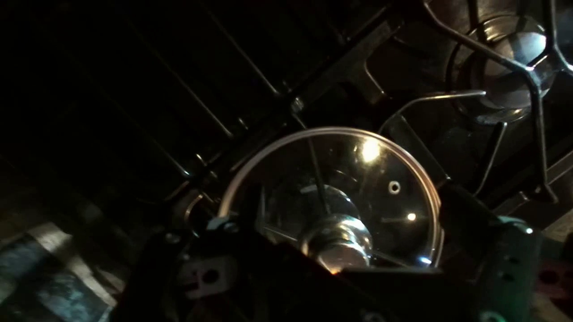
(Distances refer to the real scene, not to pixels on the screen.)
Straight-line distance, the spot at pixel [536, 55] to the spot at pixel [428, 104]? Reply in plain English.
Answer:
Straight line: 89 millimetres.
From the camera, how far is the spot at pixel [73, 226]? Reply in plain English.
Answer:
Maybe 332 millimetres.
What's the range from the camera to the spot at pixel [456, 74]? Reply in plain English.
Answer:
I'd say 301 millimetres.
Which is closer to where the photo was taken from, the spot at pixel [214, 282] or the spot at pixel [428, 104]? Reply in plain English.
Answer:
The spot at pixel [214, 282] is closer.
